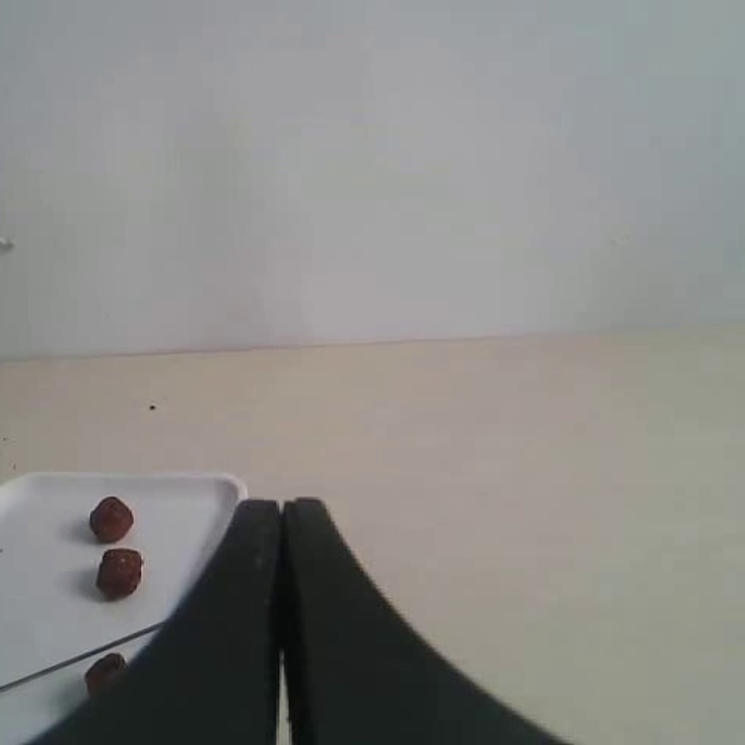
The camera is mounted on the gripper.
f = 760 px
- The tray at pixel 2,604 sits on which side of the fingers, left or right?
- left
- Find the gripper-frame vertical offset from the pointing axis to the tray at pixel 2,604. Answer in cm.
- down 21.0 cm
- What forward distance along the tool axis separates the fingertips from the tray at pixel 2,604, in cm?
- 24.8 cm
